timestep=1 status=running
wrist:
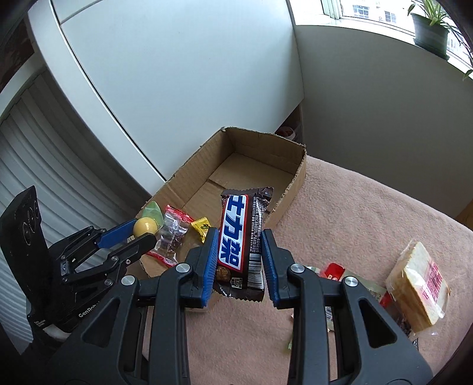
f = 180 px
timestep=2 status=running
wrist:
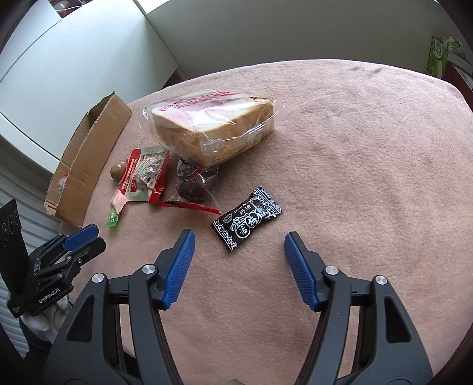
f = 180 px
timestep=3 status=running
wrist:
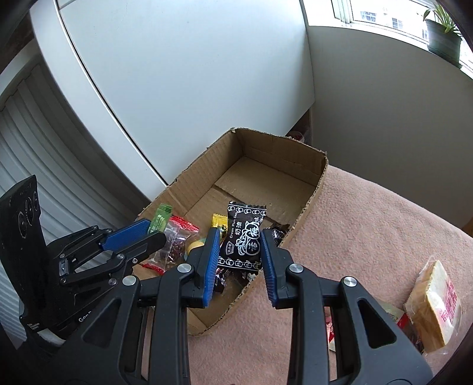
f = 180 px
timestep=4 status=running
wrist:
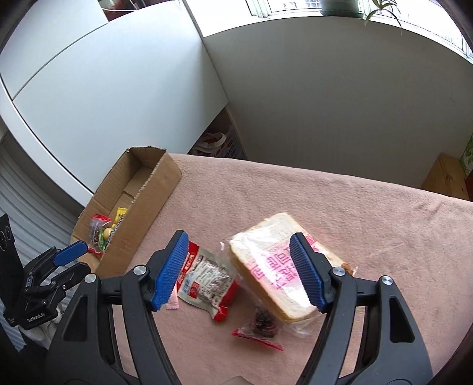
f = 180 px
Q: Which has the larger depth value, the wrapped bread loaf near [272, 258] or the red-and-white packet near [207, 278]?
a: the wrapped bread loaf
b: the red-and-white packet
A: b: the red-and-white packet
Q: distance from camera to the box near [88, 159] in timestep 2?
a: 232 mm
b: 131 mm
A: a: 232 mm
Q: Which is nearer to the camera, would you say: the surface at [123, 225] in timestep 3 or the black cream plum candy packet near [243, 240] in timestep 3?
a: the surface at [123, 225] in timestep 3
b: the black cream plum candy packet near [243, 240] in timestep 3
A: b: the black cream plum candy packet near [243, 240] in timestep 3
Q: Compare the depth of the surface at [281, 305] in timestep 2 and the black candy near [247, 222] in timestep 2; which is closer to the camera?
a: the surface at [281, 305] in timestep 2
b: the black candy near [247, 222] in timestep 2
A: a: the surface at [281, 305] in timestep 2
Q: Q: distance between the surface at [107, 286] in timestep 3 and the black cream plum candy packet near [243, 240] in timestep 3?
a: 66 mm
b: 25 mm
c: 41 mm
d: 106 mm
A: d: 106 mm
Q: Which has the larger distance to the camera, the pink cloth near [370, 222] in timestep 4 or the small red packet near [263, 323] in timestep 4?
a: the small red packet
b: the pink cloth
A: b: the pink cloth
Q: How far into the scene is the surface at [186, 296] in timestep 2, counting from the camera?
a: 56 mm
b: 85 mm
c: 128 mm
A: c: 128 mm
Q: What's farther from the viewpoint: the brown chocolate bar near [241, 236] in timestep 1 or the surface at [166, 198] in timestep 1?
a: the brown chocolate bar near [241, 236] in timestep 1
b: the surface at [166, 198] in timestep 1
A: b: the surface at [166, 198] in timestep 1
